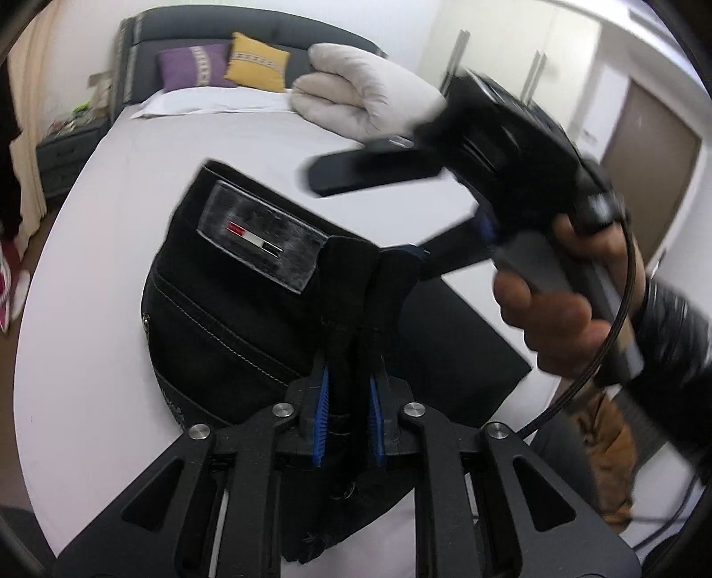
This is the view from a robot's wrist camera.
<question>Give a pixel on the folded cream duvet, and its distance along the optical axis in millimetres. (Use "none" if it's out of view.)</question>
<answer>x=369, y=98, 963 mm</answer>
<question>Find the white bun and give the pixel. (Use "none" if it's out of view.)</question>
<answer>none</answer>
